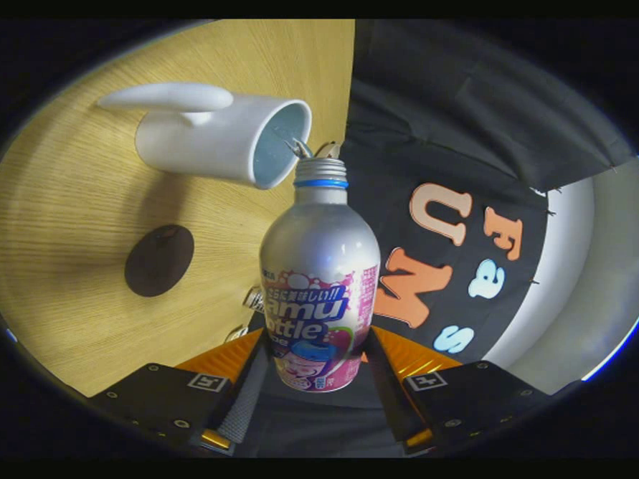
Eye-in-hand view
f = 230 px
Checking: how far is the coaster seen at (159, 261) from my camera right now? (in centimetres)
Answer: 20
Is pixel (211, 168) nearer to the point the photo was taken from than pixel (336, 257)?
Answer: no
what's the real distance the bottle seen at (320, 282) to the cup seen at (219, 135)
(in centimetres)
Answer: 10
